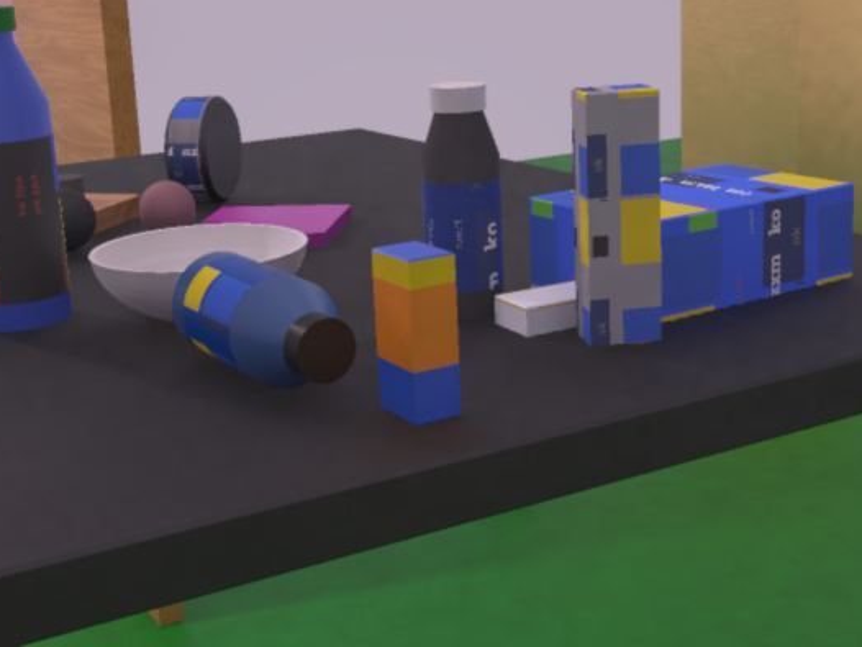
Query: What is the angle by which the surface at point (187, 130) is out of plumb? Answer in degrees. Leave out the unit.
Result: 30
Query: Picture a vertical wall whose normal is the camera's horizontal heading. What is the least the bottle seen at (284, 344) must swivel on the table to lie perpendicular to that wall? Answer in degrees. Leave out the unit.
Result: 32
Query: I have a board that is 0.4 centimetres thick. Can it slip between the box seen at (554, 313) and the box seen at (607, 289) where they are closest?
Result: yep
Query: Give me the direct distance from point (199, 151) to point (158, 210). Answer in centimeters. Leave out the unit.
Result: 10.5
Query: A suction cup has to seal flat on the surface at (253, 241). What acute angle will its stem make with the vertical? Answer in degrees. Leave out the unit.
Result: 67
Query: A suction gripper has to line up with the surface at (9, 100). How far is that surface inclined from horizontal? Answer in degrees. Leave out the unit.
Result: 66
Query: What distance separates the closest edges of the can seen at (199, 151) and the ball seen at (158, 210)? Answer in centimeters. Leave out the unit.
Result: 6.4
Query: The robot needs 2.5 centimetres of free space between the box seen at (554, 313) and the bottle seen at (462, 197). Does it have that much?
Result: nope
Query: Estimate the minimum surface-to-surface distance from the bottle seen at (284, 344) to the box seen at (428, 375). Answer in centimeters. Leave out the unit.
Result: 1.5
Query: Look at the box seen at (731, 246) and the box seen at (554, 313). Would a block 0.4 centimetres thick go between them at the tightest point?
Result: yep
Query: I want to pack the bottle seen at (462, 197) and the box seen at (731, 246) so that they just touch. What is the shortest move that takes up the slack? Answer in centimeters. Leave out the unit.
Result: 3.0
